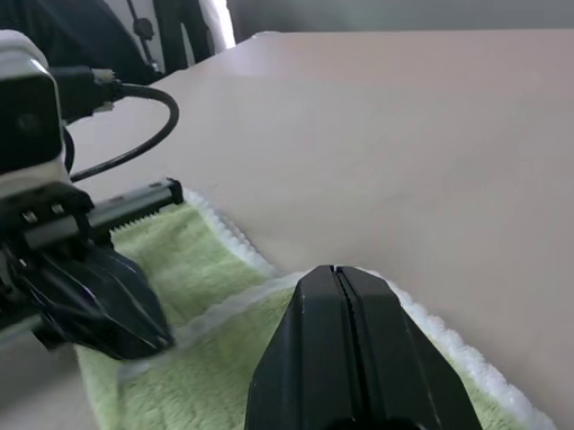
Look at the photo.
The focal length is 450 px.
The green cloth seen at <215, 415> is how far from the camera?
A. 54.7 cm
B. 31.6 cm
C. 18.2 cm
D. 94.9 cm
C
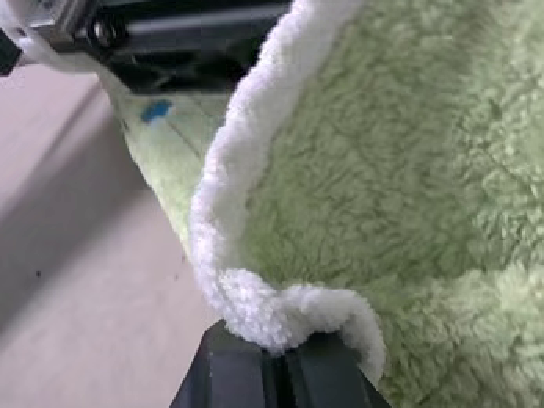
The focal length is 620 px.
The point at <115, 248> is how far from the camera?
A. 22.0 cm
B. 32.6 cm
A
